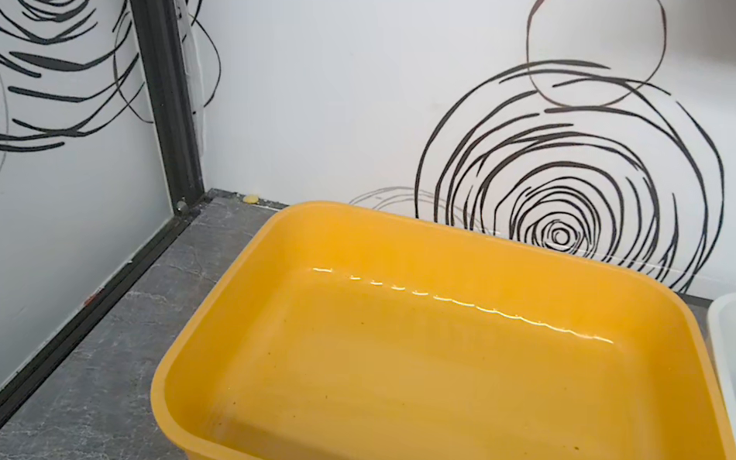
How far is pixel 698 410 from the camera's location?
0.333 metres

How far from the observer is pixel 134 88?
551 millimetres

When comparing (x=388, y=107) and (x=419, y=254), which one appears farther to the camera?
(x=388, y=107)

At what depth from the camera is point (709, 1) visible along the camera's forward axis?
0.425m

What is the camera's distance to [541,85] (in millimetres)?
496

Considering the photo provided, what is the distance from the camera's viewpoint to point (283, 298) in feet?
1.517

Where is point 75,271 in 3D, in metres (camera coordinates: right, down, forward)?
(-0.276, 0.038, 0.509)

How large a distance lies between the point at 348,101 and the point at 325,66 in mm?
41

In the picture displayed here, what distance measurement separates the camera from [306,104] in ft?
1.884

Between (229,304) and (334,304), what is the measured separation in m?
0.107

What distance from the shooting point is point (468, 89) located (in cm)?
51.8

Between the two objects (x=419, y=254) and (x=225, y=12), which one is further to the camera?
(x=225, y=12)

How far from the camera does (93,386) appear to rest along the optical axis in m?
0.400

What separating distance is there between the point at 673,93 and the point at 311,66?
35.3 centimetres

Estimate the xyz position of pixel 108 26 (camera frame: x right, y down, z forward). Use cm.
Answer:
(-23.9, -17.7, 50.3)

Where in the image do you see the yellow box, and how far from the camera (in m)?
(170, 389), 0.321 m

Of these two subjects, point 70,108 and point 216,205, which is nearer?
point 70,108

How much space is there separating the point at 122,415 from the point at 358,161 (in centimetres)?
33.1
